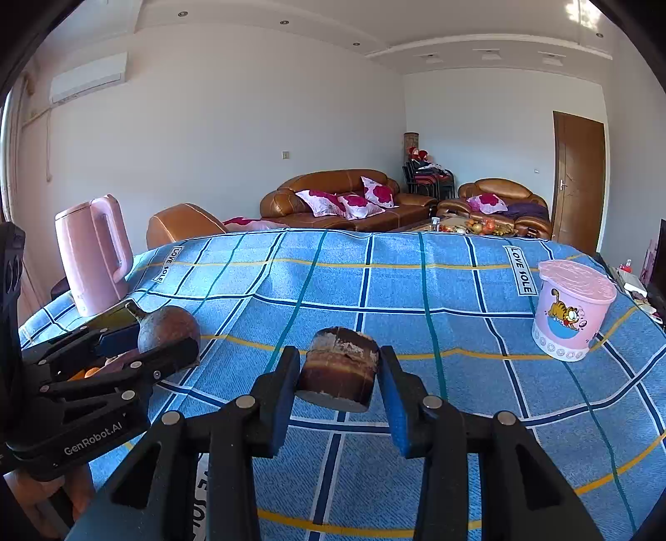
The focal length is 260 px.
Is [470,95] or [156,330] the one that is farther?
[470,95]

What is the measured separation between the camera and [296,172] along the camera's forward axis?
2.688 m

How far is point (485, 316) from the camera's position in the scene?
0.885 ft

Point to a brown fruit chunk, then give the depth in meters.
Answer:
(339, 372), 0.092 meters

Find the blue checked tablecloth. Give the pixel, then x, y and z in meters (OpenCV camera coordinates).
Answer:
(416, 300), at (0.099, 0.017, 0.304)

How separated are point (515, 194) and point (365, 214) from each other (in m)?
2.186

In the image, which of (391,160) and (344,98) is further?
(391,160)

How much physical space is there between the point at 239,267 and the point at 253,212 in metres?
2.329

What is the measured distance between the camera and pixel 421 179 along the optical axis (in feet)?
11.321

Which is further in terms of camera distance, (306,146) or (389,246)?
(306,146)

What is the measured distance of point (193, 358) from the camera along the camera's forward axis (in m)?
0.138

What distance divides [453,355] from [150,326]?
0.243 metres

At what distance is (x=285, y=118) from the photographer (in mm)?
2359

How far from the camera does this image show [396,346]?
0.239 m

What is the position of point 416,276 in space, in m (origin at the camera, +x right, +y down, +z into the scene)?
(0.107, -0.014, 0.332)

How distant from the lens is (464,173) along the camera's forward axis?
3.383 metres

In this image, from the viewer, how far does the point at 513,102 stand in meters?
2.319

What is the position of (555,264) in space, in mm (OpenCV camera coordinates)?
(248, -26, 209)

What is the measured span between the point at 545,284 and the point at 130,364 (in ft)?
1.111
